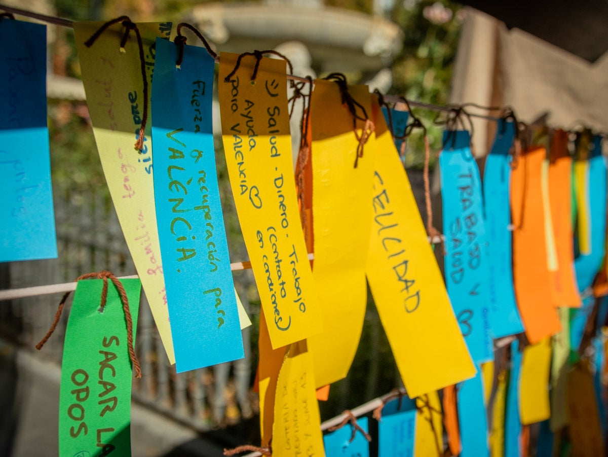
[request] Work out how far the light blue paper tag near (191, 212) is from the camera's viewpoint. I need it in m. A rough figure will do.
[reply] 0.32 m
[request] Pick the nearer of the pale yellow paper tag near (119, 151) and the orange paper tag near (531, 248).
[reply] the pale yellow paper tag
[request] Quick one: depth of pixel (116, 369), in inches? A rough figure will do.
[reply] 13 in
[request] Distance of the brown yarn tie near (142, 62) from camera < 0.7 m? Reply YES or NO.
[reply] YES
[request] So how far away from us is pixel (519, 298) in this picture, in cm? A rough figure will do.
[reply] 52 cm
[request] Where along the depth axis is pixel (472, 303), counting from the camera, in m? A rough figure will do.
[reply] 0.48 m
